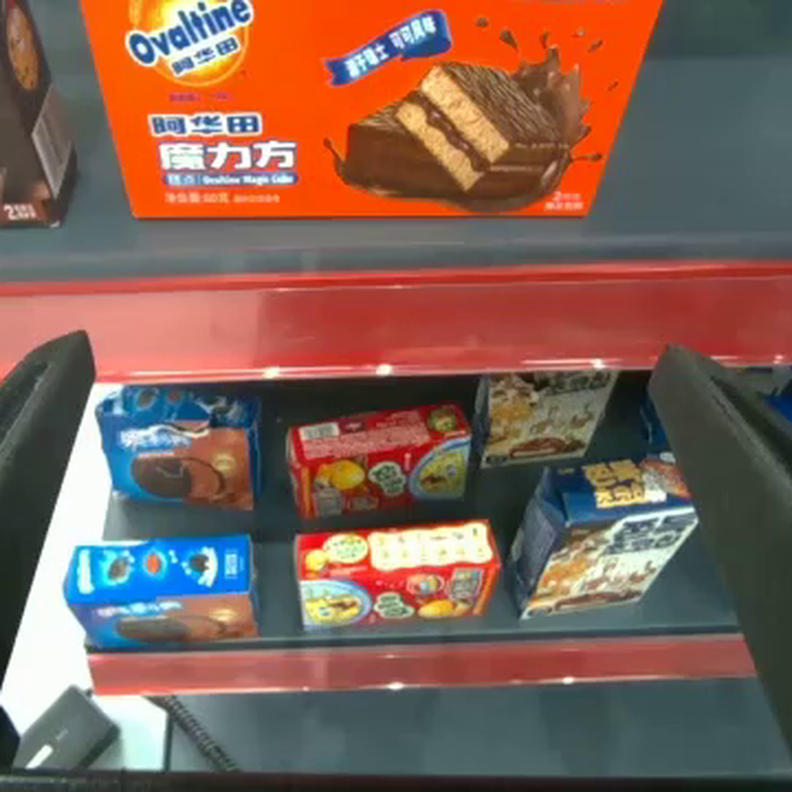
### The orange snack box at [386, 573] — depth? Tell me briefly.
43.0cm from the camera.

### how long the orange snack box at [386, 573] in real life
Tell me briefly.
11.9cm.

